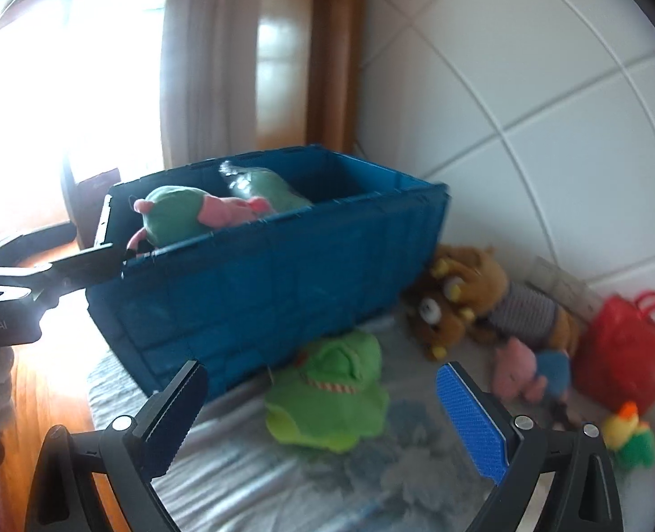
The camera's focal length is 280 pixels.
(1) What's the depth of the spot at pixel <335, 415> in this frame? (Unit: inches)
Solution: 12.2 inches.
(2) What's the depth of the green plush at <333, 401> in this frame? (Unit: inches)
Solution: 12.6 inches.
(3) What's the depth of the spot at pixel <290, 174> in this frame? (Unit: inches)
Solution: 27.0 inches.
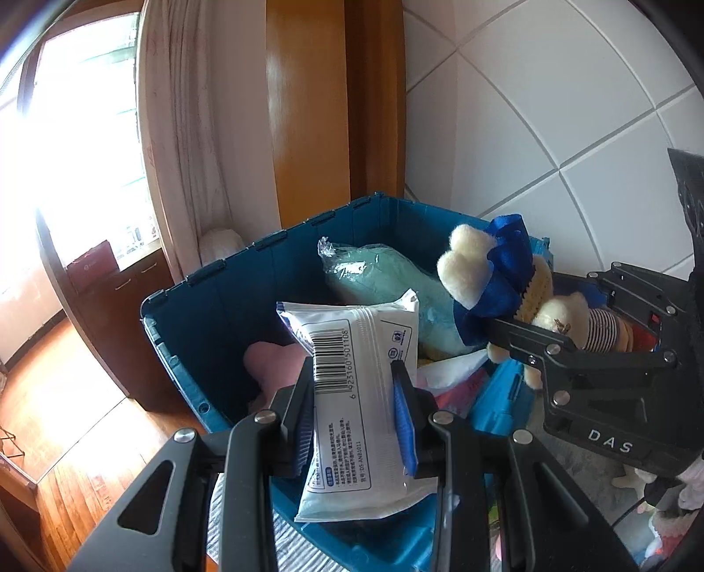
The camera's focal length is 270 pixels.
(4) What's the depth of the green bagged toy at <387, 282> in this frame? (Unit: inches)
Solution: 13.6 inches.
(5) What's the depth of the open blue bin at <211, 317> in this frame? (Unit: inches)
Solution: 14.0 inches.
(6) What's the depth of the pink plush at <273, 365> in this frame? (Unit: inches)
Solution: 12.7 inches.
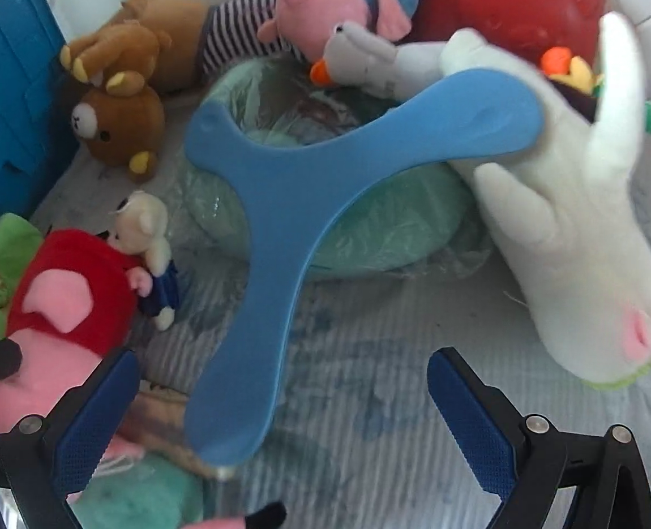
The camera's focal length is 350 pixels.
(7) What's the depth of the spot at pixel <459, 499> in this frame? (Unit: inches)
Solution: 7.8 inches.
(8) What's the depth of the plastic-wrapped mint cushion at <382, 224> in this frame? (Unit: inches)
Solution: 9.0 inches.
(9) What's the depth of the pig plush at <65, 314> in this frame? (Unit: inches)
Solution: 6.1 inches.
